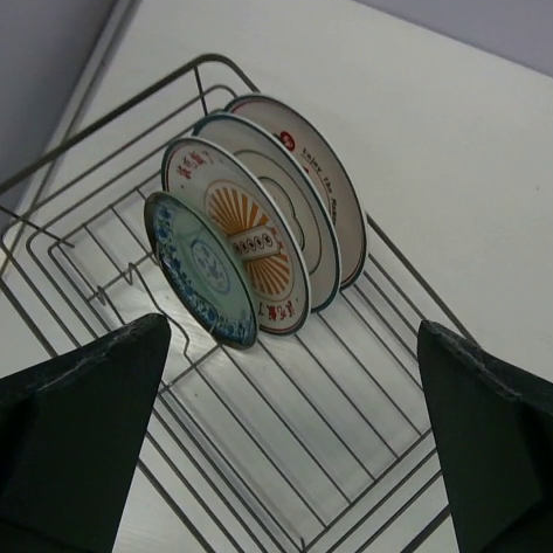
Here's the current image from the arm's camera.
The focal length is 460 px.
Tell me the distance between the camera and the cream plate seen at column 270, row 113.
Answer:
~34.4 cm
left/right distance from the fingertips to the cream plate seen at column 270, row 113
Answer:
2.5 cm left
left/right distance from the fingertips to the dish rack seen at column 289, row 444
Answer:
1.3 cm left
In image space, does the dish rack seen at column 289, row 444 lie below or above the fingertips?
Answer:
below
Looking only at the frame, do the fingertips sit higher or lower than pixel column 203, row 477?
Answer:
higher
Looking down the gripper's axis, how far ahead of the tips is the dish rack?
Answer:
~7.1 cm
